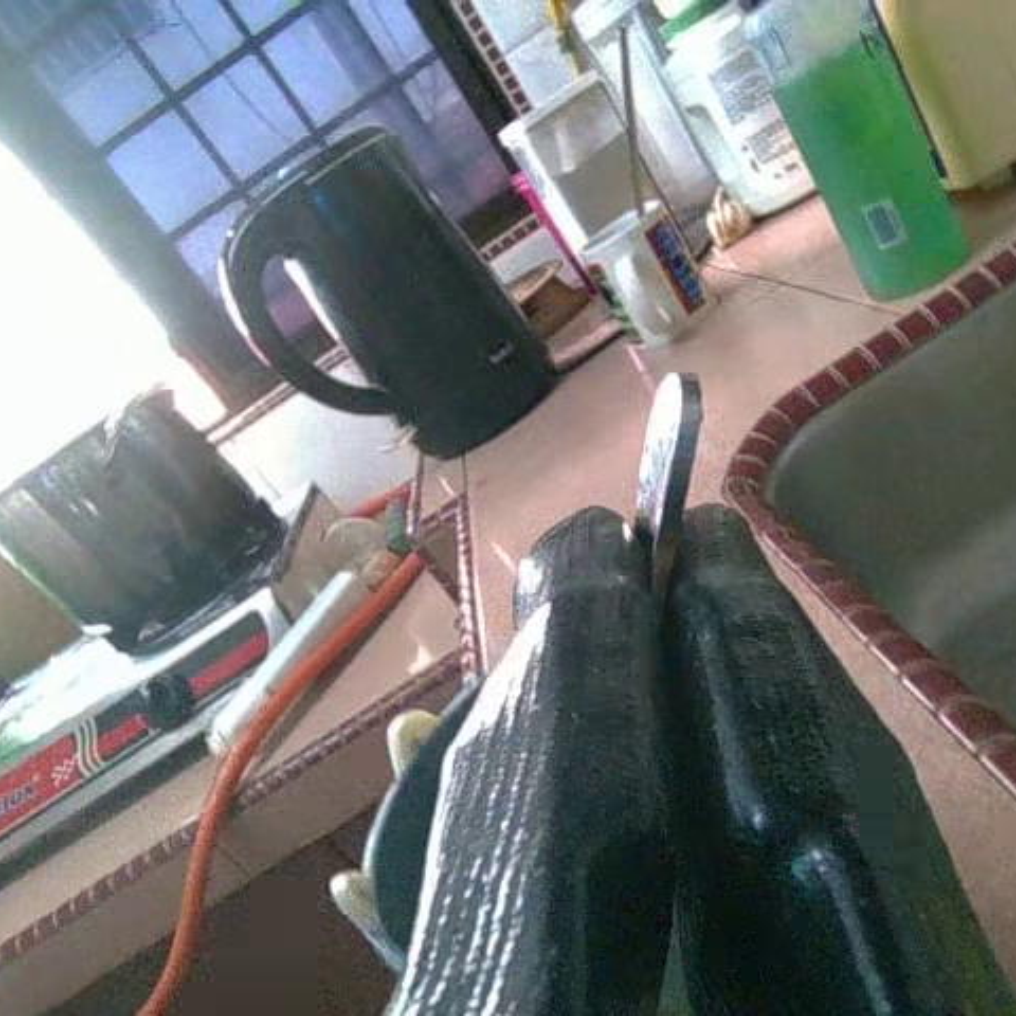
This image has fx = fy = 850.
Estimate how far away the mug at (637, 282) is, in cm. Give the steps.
Physical size ≈ 6.9 cm
Edge pixels: (611, 299), (686, 252)
Size in pixels = √((686 − 611)² + (299 − 252)²) = 89 px
Depth = focal length × physical size / size in pixels = 850 × 6.9 / 89 = 65.9 cm
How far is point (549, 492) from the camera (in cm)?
55.3
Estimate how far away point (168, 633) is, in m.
0.849
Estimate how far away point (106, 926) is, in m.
0.701
